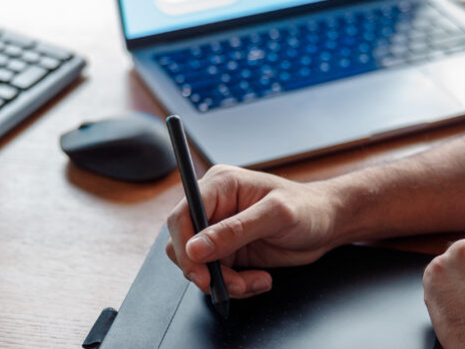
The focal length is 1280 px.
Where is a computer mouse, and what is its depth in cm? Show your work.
Location: (122, 148)
Opposite edges: (59, 142), (172, 151)
Span in pixels = sqrt((172 - 59)**2 + (151 - 142)**2) = 113 px
Actual span ~ 8.7 cm
Distance from the camera = focal length * actual span / span in pixels = 1280 * 8.7 / 113 = 98.5 cm
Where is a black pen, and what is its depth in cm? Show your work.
Location: (196, 208)
Opposite edges: (172, 115), (225, 316)
Span in pixels = sqrt((225 - 172)**2 + (316 - 115)**2) = 208 px
Actual span ~ 13.8 cm
Distance from the camera = focal length * actual span / span in pixels = 1280 * 13.8 / 208 = 84.9 cm
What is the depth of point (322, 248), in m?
0.91
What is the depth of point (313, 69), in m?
1.07
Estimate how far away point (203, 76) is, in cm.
106.1
